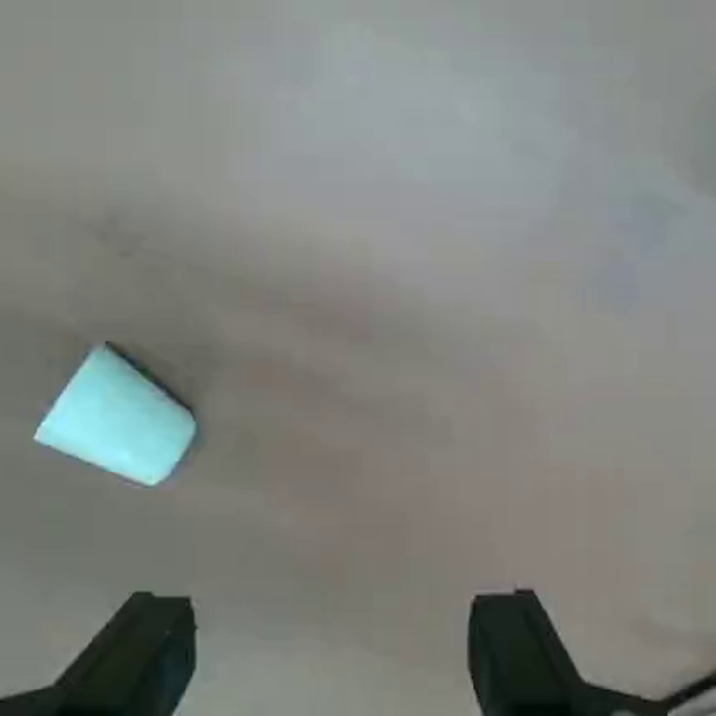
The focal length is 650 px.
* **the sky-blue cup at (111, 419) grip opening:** 8.4 cm
